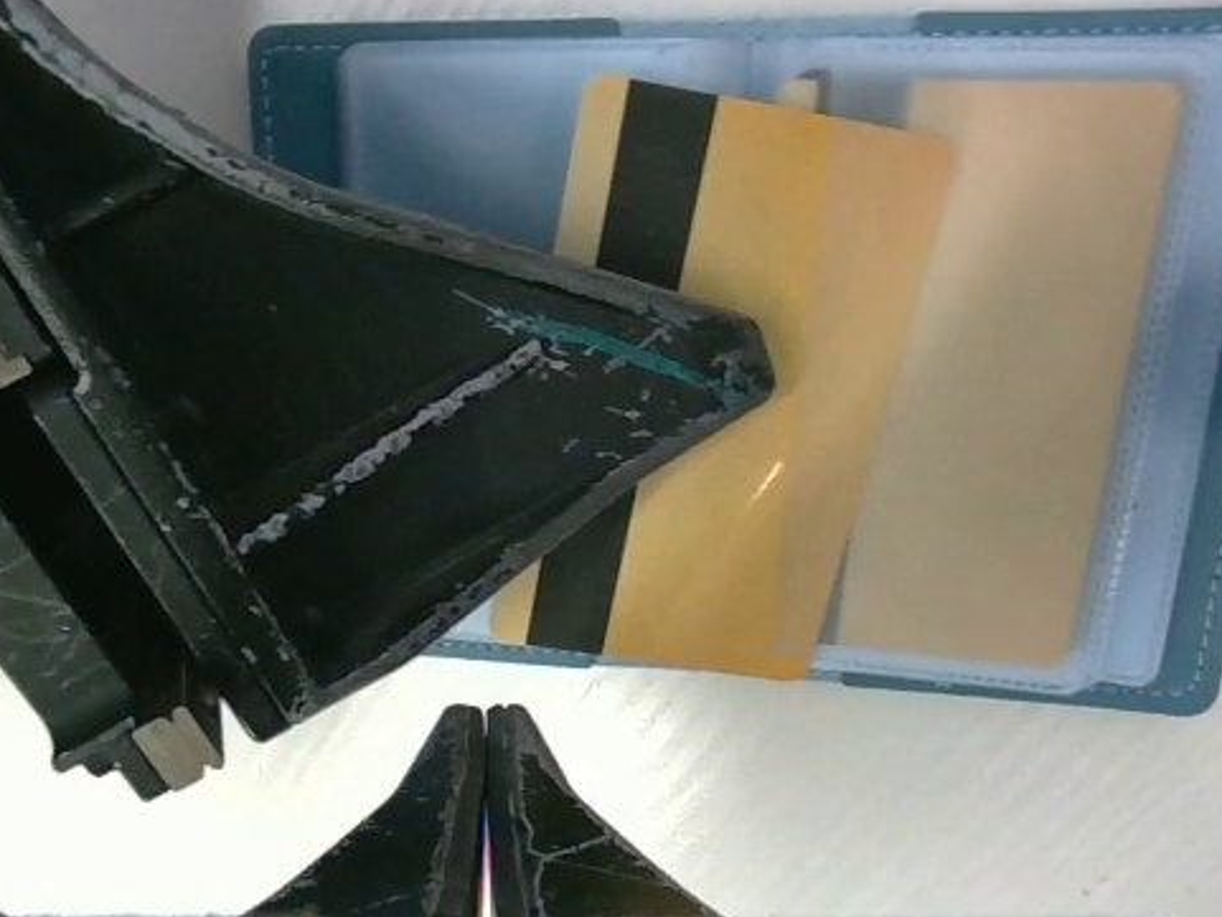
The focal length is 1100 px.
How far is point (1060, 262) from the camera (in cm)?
16.6
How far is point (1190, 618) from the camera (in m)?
0.18
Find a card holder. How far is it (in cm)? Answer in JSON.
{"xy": [430, 107], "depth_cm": 16.8}
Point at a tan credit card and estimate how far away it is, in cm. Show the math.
Pixel: (974, 532)
Endpoints: (967, 658), (1048, 81)
Size in pixels = sqrt((1048 - 967)^2 + (658 - 81)^2) = 583 px
Real size: about 8.9 cm
Depth = focal length * real size / size in pixels = 1100 * 8.9 / 583 = 16.8 cm
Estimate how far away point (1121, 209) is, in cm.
16.3
